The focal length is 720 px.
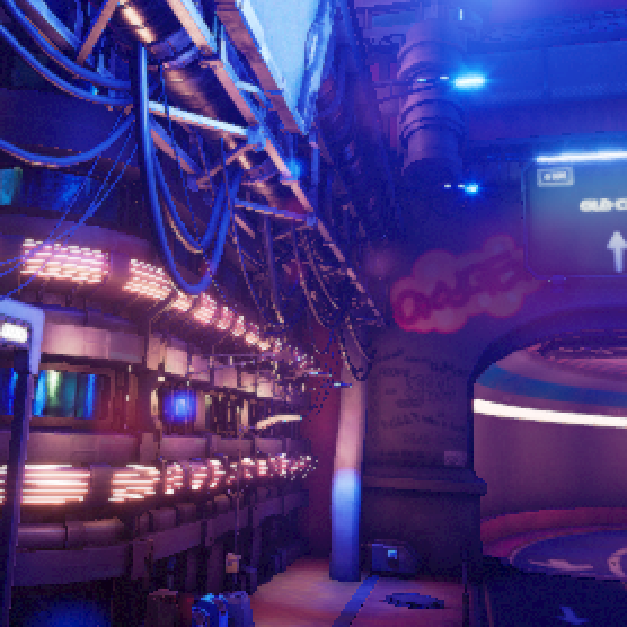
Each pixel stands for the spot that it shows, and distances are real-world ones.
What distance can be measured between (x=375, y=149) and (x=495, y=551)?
26.3 m

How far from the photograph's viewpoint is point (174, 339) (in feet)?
66.2

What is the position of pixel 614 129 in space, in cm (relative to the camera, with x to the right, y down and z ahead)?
(1466, -917, 3670)

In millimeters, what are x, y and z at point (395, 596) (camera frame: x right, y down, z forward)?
(2800, 10067, 26959)

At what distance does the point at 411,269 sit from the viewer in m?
35.3

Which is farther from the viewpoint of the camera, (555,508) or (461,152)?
(555,508)

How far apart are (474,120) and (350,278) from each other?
698 inches

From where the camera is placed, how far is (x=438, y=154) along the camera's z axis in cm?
3150

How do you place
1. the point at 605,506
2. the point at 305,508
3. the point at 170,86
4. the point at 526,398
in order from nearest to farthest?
the point at 170,86
the point at 305,508
the point at 526,398
the point at 605,506

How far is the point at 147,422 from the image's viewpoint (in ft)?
56.6

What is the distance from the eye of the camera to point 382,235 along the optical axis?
28.7m

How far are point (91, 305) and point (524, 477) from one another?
4418 centimetres

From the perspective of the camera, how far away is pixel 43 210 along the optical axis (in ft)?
52.8

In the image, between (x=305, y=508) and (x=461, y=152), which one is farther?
(x=305, y=508)

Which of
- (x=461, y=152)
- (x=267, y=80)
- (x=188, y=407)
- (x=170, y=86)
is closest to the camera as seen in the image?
(x=267, y=80)

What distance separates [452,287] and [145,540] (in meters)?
21.8

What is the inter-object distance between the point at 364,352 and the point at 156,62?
21412 mm

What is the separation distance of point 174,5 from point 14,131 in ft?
28.2

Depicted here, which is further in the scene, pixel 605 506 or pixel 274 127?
pixel 605 506

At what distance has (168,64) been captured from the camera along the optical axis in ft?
33.2

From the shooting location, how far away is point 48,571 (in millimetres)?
14745

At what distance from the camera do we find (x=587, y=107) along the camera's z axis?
122 feet

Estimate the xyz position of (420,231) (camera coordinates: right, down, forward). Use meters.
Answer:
(5.05, -4.09, 35.57)
